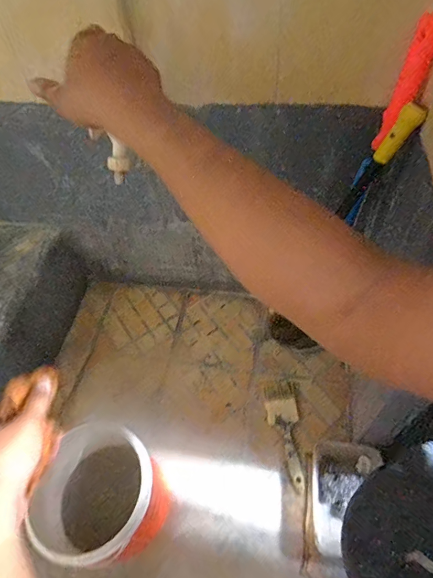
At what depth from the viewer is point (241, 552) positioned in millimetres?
636

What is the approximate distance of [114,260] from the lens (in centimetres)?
92.4

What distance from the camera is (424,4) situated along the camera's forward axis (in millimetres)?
427

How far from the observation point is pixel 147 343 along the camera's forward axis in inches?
34.64

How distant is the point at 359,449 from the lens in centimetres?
66.3

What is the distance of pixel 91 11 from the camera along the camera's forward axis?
1.605ft

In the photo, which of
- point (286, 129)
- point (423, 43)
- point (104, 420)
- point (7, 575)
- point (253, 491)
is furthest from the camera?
point (104, 420)

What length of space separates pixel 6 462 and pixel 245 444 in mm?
491

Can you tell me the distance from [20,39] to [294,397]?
77.2 cm

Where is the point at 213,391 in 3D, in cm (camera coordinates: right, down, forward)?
(-0.7, 22.0, 79.3)

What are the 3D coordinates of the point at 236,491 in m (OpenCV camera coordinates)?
(0.037, 0.376, 0.686)

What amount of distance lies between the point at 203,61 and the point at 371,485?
1.886ft

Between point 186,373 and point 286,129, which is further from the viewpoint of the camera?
point 186,373

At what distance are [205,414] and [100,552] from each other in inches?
12.32

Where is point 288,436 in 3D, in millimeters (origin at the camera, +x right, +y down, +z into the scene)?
(141, 289, 725)

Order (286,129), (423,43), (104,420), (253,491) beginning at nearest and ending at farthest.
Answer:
(423,43), (286,129), (253,491), (104,420)

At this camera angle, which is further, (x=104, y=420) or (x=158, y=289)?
(x=158, y=289)

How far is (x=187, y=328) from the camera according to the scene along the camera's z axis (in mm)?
902

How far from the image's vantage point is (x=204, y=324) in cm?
90.4

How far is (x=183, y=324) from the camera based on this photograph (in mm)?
910

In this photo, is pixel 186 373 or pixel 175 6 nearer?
pixel 175 6

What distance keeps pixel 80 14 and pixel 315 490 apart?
820 millimetres

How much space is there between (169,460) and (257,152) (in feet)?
1.948
